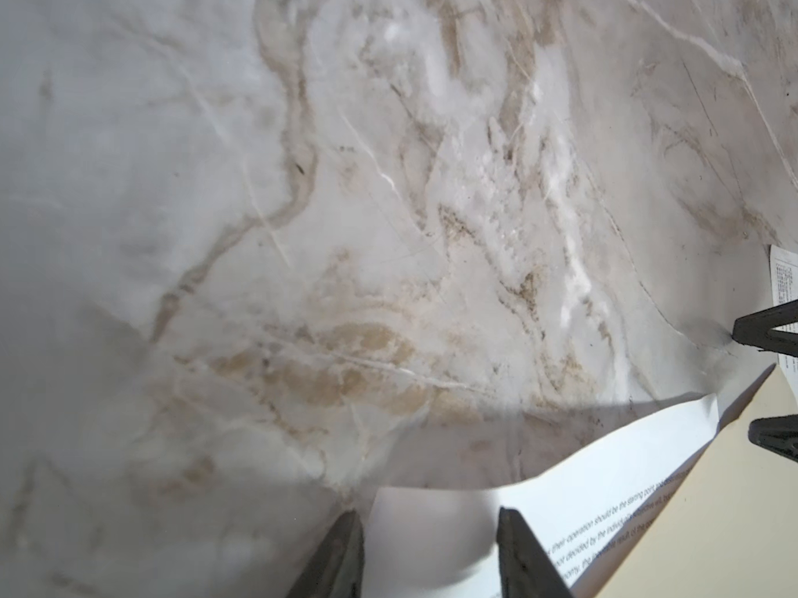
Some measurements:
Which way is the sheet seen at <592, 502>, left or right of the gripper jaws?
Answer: right
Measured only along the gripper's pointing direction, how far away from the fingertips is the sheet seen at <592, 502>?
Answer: 3.9 centimeters
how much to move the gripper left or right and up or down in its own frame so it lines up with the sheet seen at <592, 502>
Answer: right: 6.3 centimeters; down: 3.7 centimeters
